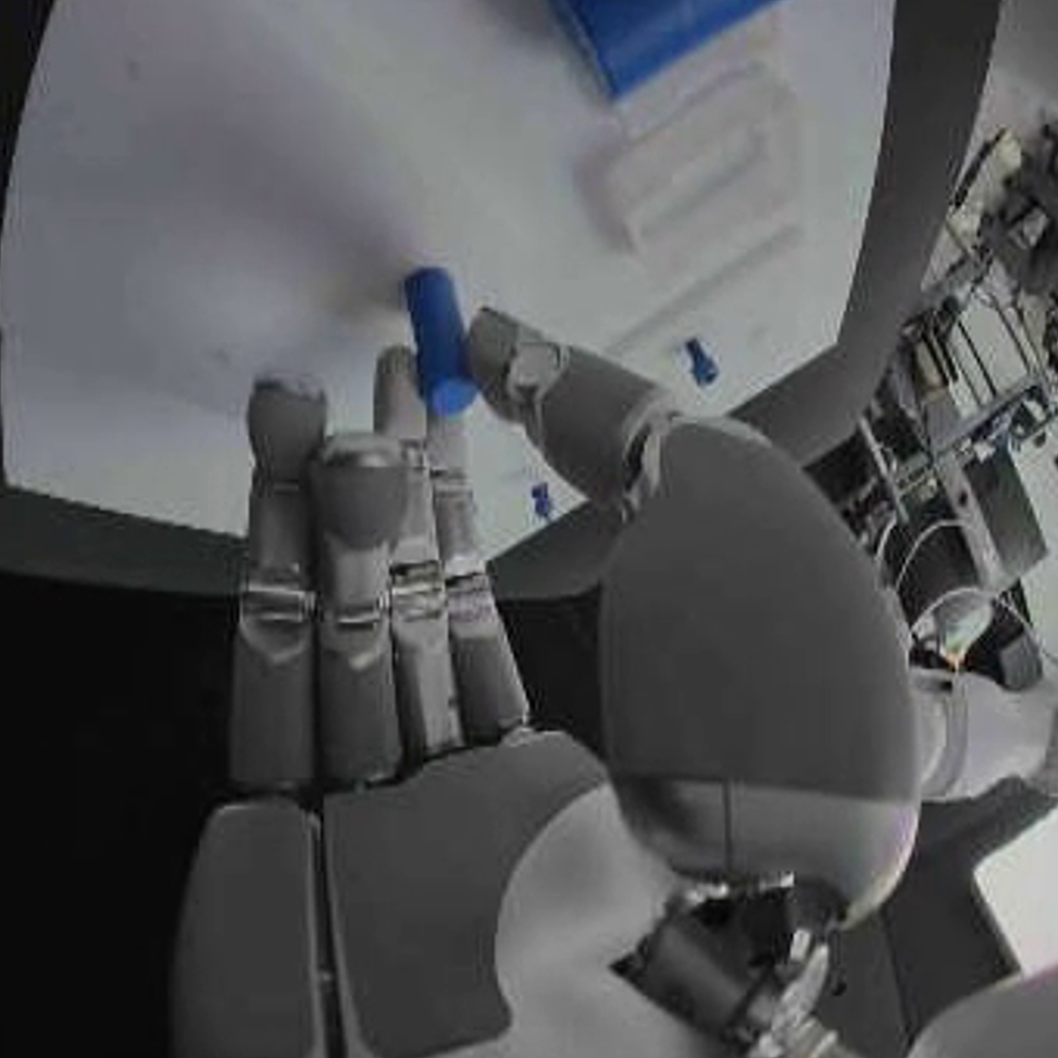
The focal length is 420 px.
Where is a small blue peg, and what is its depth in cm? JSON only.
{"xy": [437, 340], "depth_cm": 11.8}
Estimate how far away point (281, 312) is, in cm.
12.5
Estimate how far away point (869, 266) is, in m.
0.215
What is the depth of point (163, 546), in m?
0.206
